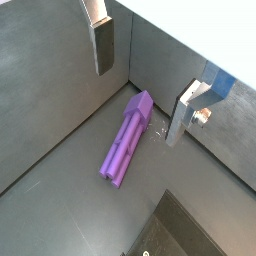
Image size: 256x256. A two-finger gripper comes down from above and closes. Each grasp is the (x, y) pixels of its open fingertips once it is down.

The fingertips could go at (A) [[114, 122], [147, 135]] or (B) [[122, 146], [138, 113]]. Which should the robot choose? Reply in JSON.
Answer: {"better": "A", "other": "too_narrow"}

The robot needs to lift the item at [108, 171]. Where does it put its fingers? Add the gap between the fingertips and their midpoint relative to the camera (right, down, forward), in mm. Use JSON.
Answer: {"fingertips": [[114, 133], [141, 148]], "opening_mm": 63, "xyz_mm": [6, 18, 321]}

